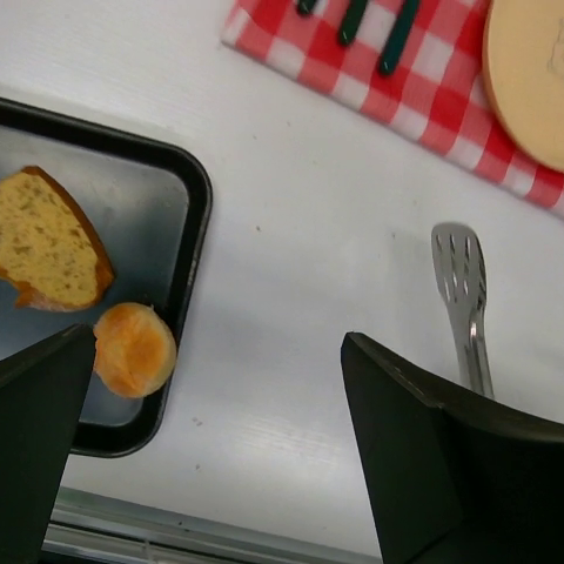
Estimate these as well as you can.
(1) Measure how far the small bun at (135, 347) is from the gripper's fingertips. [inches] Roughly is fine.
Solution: approximately 7 in
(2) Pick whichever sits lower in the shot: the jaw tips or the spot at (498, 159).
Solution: the jaw tips
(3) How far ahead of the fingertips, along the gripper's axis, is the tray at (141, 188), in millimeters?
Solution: approximately 195 mm
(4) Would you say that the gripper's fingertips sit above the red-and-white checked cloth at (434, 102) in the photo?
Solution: no
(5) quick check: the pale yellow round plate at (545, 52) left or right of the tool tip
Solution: right
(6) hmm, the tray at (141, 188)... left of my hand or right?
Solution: left
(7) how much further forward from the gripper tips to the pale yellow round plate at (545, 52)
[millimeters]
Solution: approximately 309 mm
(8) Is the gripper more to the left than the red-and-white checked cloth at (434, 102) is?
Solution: yes
